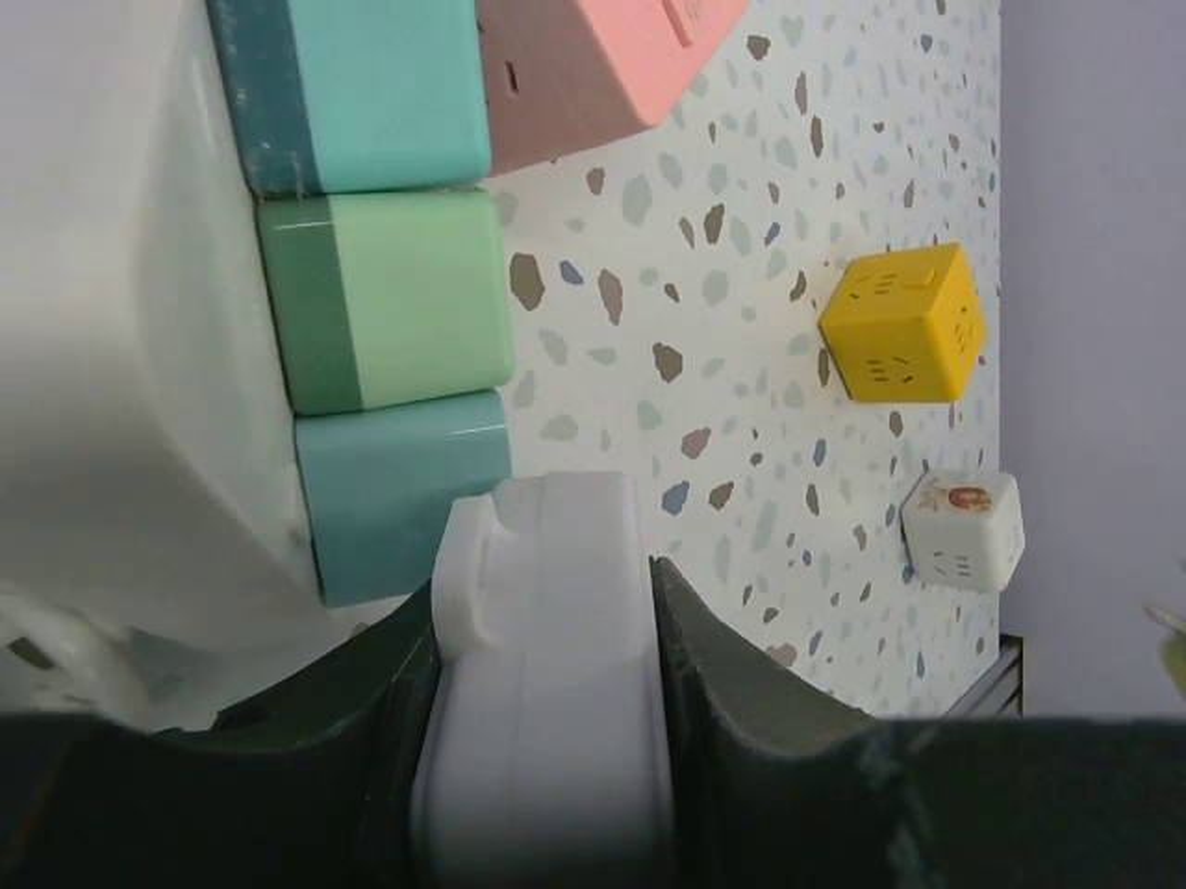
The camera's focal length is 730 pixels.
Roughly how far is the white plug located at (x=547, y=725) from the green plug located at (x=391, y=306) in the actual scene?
0.086 meters

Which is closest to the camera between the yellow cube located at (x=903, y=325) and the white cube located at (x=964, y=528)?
the yellow cube

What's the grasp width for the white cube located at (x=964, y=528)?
0.074 meters

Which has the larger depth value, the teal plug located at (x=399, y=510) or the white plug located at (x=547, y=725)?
the teal plug

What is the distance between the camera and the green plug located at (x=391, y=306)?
0.136 meters

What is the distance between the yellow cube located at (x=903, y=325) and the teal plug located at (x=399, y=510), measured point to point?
0.288 meters

